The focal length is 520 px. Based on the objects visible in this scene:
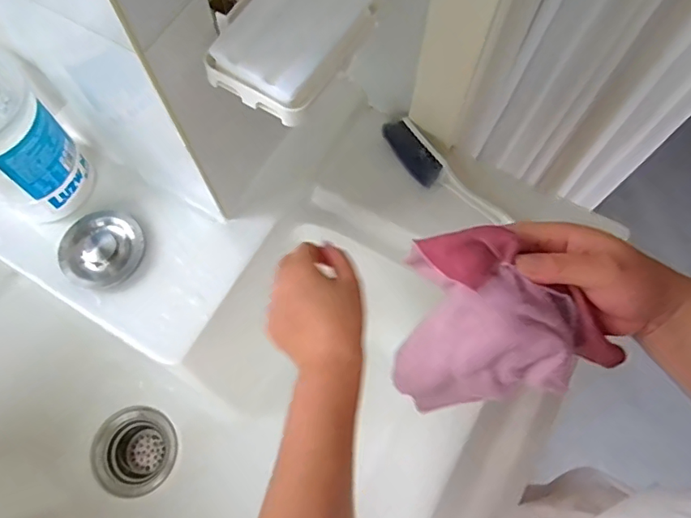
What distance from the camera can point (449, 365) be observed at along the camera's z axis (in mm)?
359

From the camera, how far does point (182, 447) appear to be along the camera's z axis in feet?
2.342

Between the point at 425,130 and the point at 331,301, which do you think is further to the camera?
the point at 425,130

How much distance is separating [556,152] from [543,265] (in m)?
0.632

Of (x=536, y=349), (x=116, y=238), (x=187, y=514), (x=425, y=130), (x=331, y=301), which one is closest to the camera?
(x=536, y=349)

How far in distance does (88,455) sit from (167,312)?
0.317 meters

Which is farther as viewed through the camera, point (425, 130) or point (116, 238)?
point (425, 130)

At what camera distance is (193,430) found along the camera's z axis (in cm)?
72.4

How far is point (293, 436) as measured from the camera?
37.1 centimetres

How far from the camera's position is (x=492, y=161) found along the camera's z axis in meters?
0.910

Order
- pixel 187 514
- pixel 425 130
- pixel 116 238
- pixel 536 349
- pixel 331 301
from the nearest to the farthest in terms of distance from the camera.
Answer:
pixel 536 349, pixel 331 301, pixel 116 238, pixel 425 130, pixel 187 514

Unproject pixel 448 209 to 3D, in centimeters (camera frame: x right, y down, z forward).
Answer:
(12.7, -6.2, 64.2)

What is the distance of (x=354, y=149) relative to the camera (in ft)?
2.051

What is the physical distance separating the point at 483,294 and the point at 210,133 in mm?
339

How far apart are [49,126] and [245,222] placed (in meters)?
0.204

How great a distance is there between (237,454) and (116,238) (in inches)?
13.74

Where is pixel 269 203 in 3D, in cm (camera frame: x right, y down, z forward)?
(-8.4, -6.2, 57.2)

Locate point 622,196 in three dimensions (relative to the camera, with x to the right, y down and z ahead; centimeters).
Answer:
(79.8, -18.2, 151.5)

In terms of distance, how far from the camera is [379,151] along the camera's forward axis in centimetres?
63.7

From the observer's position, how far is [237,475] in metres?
0.697

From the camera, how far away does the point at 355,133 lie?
62.3 cm

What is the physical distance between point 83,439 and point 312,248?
466 mm
